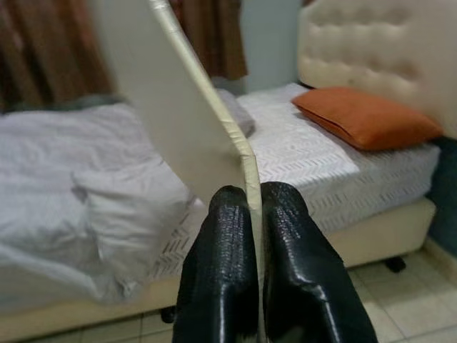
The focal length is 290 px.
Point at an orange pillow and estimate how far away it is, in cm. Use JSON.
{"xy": [372, 121], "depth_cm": 78.1}
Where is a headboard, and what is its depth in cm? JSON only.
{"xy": [390, 49], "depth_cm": 91.1}
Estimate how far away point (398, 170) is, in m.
0.83
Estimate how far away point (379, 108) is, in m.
0.82
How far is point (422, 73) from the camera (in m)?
0.83
